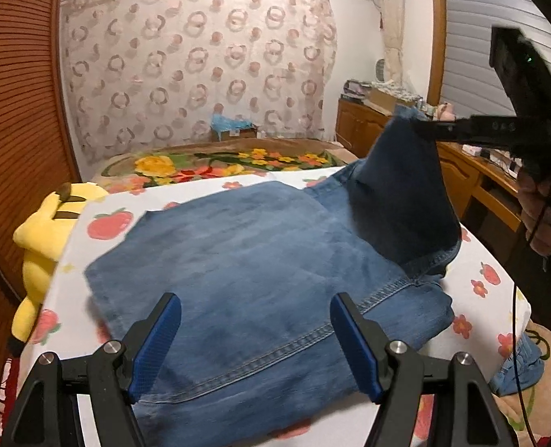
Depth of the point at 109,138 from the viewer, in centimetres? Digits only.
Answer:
167.8
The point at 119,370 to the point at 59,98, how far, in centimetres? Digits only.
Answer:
124.8
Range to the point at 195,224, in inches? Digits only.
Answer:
10.0
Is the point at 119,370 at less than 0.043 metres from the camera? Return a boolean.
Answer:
False
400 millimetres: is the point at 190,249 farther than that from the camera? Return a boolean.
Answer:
False
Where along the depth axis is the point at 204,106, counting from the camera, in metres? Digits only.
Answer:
1.822
